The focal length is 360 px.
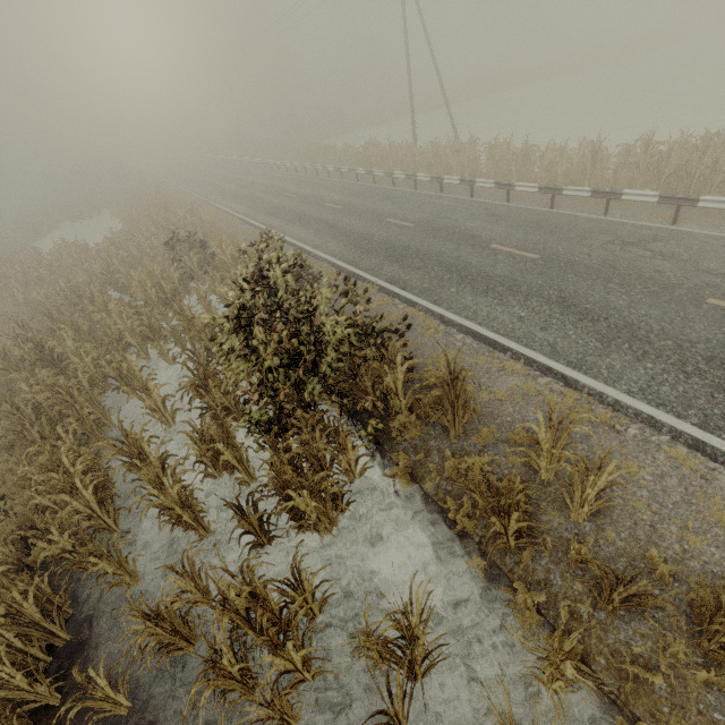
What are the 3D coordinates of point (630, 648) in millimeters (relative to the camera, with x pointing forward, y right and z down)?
(4145, 3063, 3270)

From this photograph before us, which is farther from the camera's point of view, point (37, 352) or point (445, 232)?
point (445, 232)

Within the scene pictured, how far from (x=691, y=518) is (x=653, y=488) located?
52 cm

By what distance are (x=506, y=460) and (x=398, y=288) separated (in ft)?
22.0

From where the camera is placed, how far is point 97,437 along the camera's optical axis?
8750 millimetres

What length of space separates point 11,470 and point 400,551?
893cm

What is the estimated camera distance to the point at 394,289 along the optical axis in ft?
37.3

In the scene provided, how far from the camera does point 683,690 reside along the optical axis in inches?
150

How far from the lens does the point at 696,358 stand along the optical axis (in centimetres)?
673

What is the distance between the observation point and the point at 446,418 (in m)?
7.02

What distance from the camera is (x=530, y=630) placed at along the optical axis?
183 inches

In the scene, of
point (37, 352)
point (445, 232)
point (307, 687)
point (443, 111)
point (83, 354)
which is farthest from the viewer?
point (443, 111)

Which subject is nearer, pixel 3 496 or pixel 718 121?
pixel 3 496

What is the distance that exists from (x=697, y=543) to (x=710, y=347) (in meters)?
4.08

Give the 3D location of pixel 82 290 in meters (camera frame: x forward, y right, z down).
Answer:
(14.71, -11.38, -2.92)

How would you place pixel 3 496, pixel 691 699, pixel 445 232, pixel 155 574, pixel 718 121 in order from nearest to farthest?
pixel 691 699
pixel 155 574
pixel 3 496
pixel 445 232
pixel 718 121

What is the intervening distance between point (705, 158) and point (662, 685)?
14125mm

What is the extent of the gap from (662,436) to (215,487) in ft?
27.0

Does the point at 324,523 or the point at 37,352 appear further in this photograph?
the point at 37,352

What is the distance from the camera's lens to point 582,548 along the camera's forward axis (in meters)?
4.73
